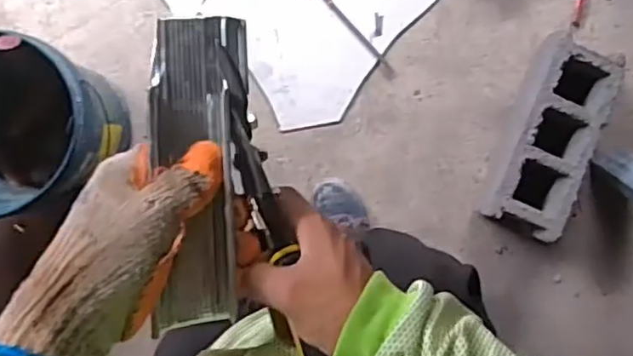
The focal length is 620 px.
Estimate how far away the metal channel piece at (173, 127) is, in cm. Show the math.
Edge pixels: (195, 16), (195, 323)
True size ~ 19.4 cm
Size in the image = 323 - 16 = 307 px
Distance = focal length * true size / size in the image = 620 * 19.4 / 307 = 39.2 cm
